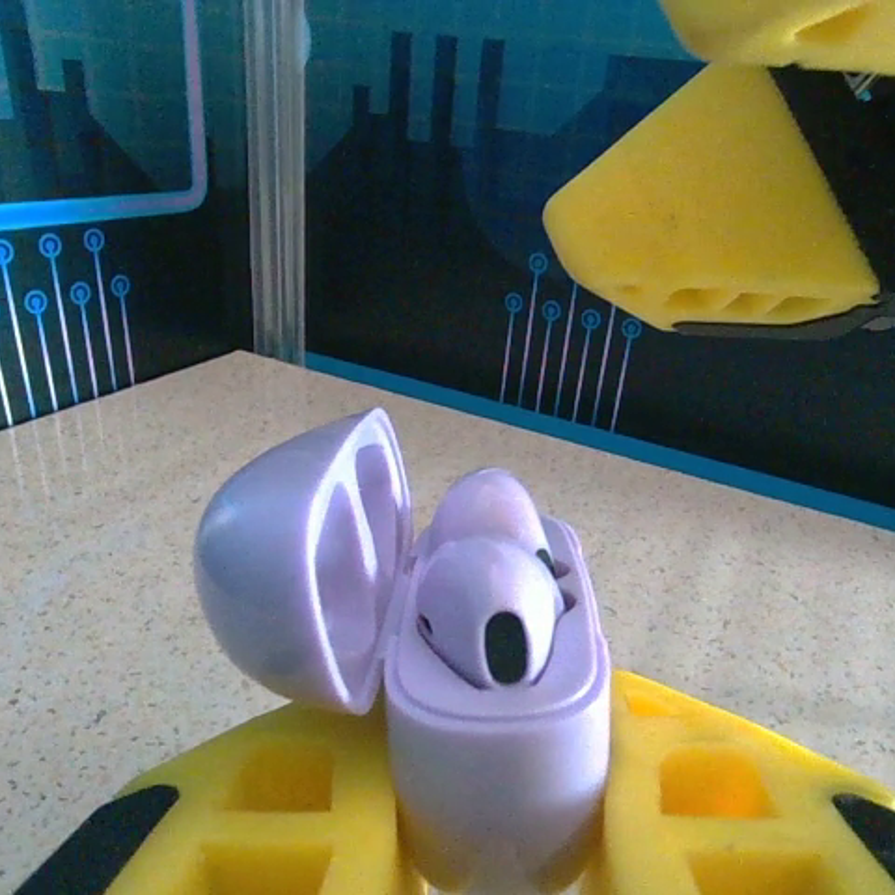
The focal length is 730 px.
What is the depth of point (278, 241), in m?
0.714
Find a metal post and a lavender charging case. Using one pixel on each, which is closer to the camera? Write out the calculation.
Metal post: at (275, 178), depth: about 68.9 cm
Lavender charging case: at (498, 748), depth: about 5.6 cm
Compare the depths: 5.6 < 68.9
Closer: lavender charging case
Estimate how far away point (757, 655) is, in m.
0.384
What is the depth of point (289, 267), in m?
0.728
